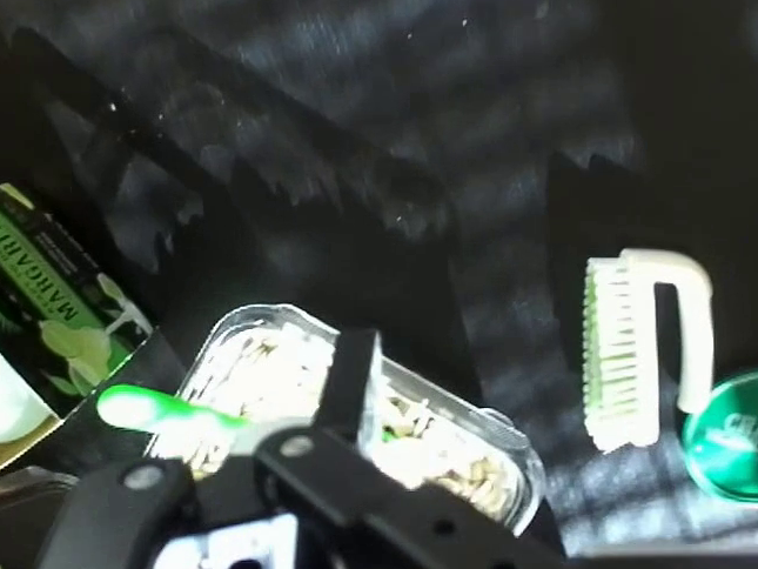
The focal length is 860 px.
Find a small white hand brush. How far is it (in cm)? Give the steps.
Pixel: (646, 353)
Opposite edges: (649, 249), (649, 444)
Span in pixels = 444 - 249 = 195 px
Physical span ≈ 10.1 cm
Depth = focal length * physical span / span in pixels = 860 * 10.1 / 195 = 44.5 cm
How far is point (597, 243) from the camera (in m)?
0.458
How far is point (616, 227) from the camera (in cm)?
45.5
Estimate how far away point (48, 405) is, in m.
0.378
